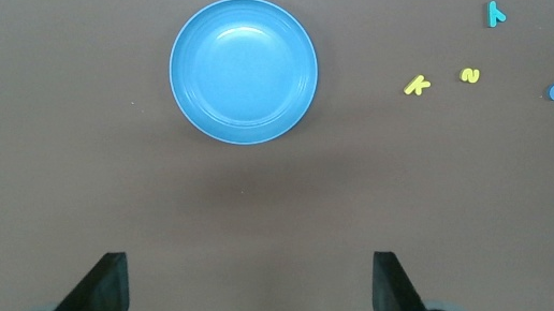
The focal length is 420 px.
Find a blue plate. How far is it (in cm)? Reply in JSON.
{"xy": [243, 59], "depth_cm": 56.9}
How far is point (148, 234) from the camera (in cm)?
62.3
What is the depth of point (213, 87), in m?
0.574
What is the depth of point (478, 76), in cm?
58.8
